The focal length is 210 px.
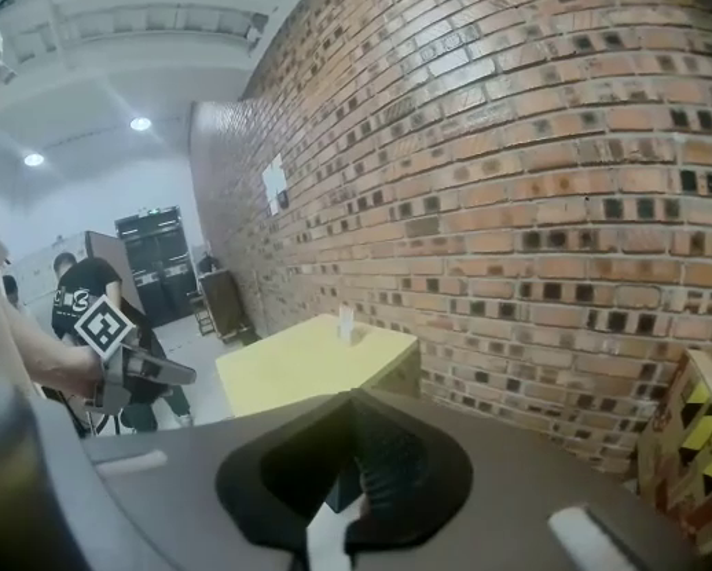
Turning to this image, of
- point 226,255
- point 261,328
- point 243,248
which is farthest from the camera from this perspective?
point 226,255

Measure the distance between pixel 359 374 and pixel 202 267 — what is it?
13.012 ft

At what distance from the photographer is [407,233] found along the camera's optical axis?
2.096 ft

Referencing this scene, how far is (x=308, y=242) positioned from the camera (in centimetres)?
106.9

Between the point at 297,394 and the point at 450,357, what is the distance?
501mm

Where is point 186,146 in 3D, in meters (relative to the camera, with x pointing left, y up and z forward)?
(4.264, 3.571, 3.764)

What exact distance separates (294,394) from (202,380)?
88.33 inches

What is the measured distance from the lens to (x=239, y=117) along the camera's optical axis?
1301mm

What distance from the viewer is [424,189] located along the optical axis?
0.554 m

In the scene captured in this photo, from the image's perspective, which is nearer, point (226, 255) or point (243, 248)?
point (243, 248)

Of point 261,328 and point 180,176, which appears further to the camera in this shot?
point 180,176

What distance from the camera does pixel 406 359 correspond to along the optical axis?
678 mm

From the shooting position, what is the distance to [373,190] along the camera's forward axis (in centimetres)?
68.0

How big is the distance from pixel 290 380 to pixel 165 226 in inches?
228.86

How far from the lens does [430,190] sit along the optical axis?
0.539 m

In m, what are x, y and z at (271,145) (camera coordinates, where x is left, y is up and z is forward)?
(0.503, 0.851, 1.062)

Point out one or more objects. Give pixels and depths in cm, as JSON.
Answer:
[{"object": "holder", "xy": [345, 325], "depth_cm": 76.5}]

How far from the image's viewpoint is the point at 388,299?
783 mm
